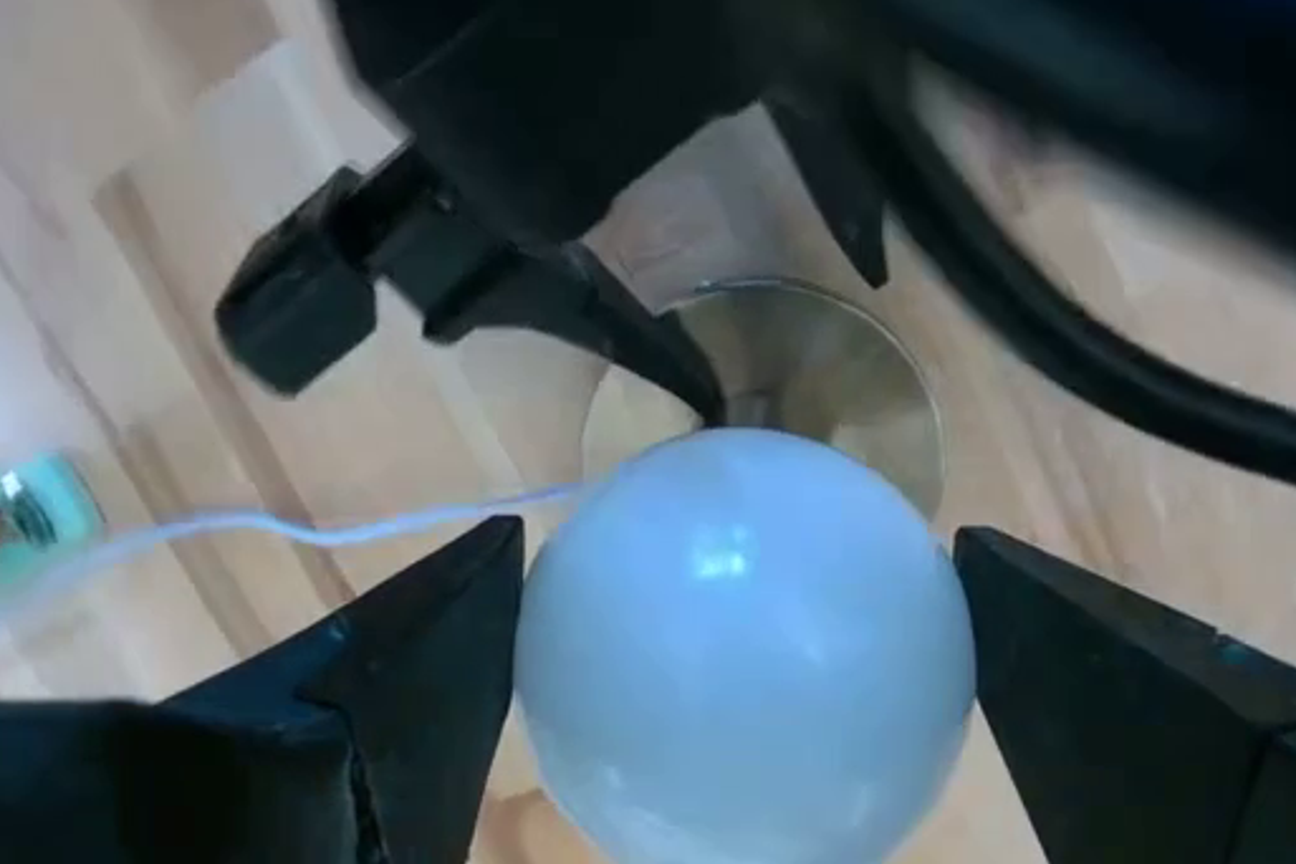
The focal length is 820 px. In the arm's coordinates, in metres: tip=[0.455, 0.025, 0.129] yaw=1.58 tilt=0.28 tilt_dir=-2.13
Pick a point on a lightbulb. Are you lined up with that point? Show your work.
Lightbulb: at (733, 627)
Where the gripper would land: (722, 562)
Gap right in the picture ≈ 0.004 m
Gap up in the picture ≈ 0.001 m
Picture right, in the arm's axes = (cos(yaw), sin(yaw)) = (cos(1.58), sin(1.58)) = (-0.009, 1.000)
Picture up, in the arm's axes = (-sin(yaw), cos(yaw)) = (-1.000, -0.009)
Move = gap right × picture right + gap up × picture up = 0.004 × (-0.009, 1.000) + 0.001 × (-1.000, -0.009) = (-0.001, 0.004) m
Target = tip + move = (0.455, 0.025) + (-0.001, 0.004) = (0.454, 0.029) m
Length of the move = √((-0.001)² + 0.004²) = 0.004 m
Lined up (within 0.02 m)? 0.004 < 0.02, so yes
